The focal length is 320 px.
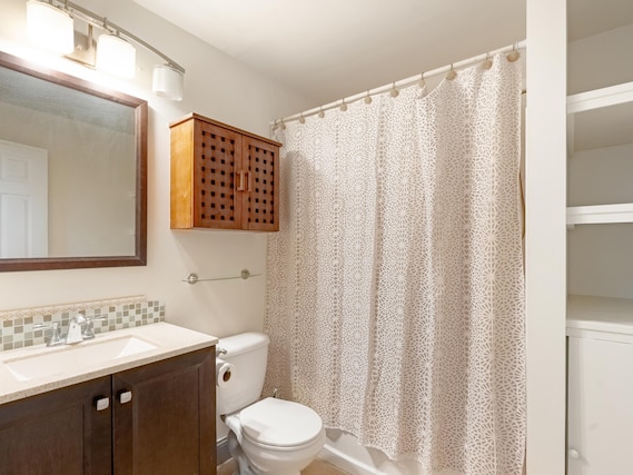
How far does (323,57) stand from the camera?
1.98 metres

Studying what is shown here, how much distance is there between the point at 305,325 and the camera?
2038mm

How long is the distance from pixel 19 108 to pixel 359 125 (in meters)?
1.50

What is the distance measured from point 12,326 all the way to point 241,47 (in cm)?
177

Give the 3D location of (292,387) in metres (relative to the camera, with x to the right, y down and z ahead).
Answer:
(-0.16, 0.98, 2.08)

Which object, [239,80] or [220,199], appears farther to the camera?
[239,80]

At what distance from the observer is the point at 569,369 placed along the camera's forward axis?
106 centimetres

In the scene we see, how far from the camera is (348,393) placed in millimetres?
1801

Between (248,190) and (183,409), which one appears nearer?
(183,409)

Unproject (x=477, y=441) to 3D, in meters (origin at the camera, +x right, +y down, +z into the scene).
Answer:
(0.69, 0.87, 1.33)

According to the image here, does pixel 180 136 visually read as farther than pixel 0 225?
Yes

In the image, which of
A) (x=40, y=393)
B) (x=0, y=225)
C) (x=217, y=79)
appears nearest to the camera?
(x=40, y=393)

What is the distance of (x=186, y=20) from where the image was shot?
1691mm

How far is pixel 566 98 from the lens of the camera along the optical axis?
41.6 inches

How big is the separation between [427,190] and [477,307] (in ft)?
1.88

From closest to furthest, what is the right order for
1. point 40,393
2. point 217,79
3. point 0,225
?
point 40,393 < point 0,225 < point 217,79

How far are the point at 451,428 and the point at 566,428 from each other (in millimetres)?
509

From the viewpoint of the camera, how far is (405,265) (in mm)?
1575

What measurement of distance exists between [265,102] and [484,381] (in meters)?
2.08

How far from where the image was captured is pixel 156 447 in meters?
1.17

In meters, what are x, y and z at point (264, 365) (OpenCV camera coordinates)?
(-0.31, 0.77, 1.92)

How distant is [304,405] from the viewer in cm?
190

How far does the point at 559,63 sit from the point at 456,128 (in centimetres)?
45
